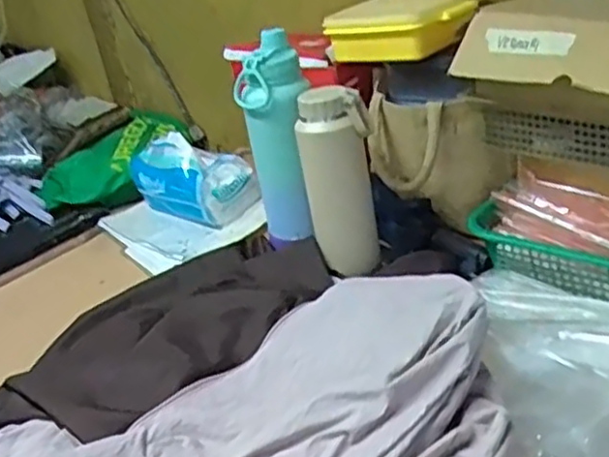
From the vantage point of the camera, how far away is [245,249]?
0.985 m

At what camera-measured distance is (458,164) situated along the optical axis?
0.872 meters

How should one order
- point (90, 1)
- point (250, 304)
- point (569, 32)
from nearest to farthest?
point (569, 32)
point (250, 304)
point (90, 1)

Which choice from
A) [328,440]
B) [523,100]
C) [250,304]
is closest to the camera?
[328,440]

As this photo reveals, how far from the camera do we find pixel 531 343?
2.189 feet

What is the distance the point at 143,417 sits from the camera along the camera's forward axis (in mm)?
635

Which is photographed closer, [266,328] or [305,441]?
[305,441]

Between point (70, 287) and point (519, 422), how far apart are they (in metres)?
0.787

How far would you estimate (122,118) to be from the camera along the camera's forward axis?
59.95 inches

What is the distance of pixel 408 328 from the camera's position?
0.630 metres

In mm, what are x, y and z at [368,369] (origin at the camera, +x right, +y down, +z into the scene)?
(55, 121, 602)

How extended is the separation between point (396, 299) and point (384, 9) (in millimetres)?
427

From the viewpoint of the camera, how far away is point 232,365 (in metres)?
0.690

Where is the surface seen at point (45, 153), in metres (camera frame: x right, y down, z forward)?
(-0.619, -0.179, 1.700)

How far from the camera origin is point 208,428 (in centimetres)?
62.0

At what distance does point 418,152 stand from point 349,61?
0.168 meters

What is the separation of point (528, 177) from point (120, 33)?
1.272 m

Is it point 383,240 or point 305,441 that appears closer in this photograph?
point 305,441

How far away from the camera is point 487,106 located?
0.737m

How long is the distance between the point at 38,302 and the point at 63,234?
0.224 meters

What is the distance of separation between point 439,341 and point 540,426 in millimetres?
109

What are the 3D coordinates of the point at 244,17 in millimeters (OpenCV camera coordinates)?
(-119, -418, 1402)

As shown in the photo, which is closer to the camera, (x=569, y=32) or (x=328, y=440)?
(x=328, y=440)
